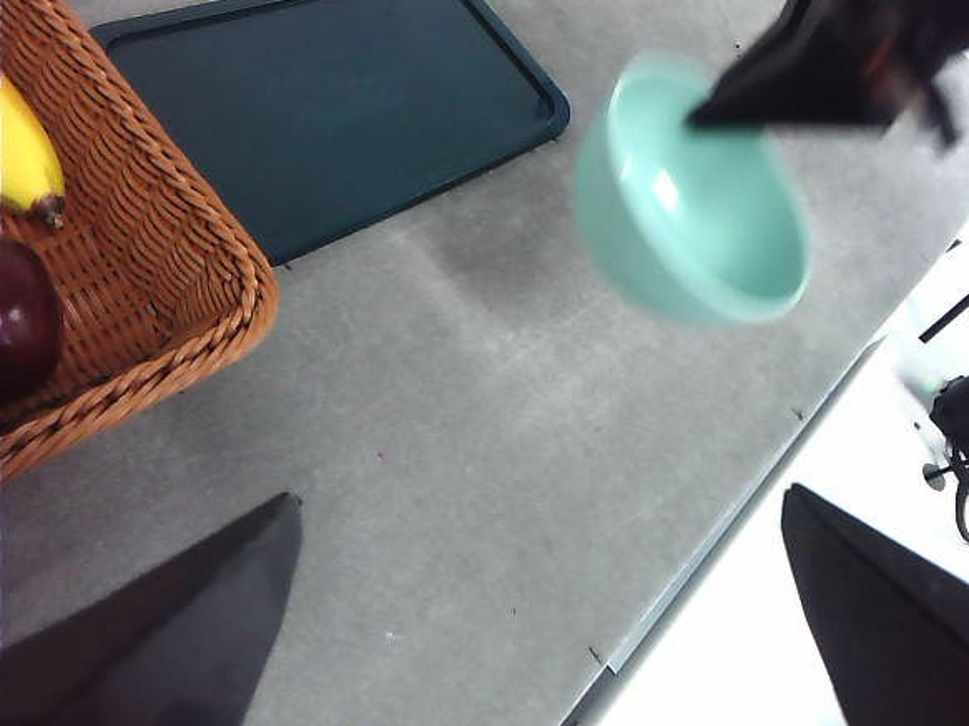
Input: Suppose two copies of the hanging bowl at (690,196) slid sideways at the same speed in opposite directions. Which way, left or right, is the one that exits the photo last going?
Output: Left
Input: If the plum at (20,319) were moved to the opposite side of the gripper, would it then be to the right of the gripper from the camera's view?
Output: Yes
